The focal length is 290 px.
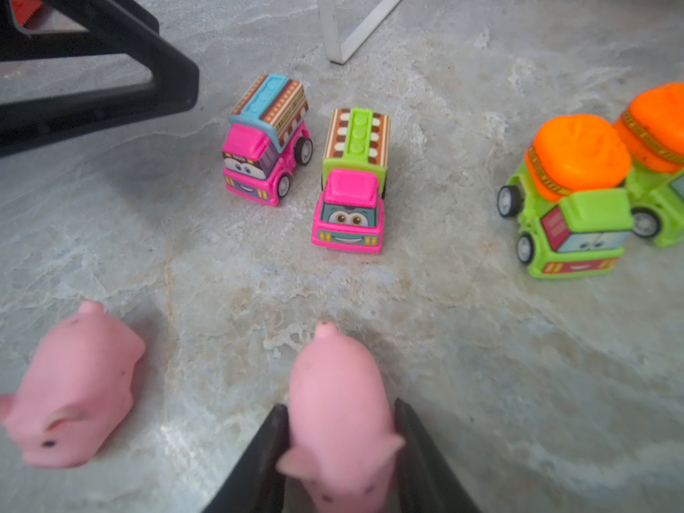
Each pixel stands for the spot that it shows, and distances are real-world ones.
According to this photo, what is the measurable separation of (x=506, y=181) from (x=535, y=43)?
0.109 metres

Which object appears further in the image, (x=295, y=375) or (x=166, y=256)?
(x=166, y=256)

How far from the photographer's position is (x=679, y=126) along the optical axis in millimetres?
100

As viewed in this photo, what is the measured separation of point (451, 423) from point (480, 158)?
0.377 feet

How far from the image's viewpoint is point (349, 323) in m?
0.116

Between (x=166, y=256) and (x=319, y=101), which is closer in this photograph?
(x=166, y=256)

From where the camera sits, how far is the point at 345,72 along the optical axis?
0.611 feet

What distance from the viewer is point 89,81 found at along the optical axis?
21.0 cm

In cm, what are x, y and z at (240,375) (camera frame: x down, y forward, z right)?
(4.3, 11.1, -3.9)

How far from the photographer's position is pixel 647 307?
10.8cm

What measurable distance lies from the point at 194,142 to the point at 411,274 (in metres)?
0.145

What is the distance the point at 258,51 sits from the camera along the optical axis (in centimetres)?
20.5

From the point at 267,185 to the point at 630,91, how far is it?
198mm

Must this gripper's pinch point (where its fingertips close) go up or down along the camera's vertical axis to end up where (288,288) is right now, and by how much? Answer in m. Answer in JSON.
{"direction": "up", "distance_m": 0.037}

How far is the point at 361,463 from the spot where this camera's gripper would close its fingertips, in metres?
0.022

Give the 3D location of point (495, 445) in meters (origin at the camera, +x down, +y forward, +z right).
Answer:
(0.058, 0.094, 0.050)

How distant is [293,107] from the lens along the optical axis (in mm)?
131

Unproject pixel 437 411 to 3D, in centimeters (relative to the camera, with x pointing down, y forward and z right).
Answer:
(5.0, 10.0, 3.3)

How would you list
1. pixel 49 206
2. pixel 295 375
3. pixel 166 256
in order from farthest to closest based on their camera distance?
pixel 49 206, pixel 166 256, pixel 295 375

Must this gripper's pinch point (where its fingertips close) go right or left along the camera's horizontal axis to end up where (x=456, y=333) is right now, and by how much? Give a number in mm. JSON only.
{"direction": "right", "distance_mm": 45}

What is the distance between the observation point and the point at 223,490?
0.201ft

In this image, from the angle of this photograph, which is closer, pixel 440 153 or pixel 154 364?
pixel 154 364

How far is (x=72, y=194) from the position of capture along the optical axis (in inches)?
6.37

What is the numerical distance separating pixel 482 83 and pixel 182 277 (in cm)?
19.1

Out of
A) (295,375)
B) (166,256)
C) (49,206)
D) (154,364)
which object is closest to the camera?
(295,375)

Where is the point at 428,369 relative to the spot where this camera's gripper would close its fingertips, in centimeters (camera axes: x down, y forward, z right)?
(-1.1, 1.1, 3.3)
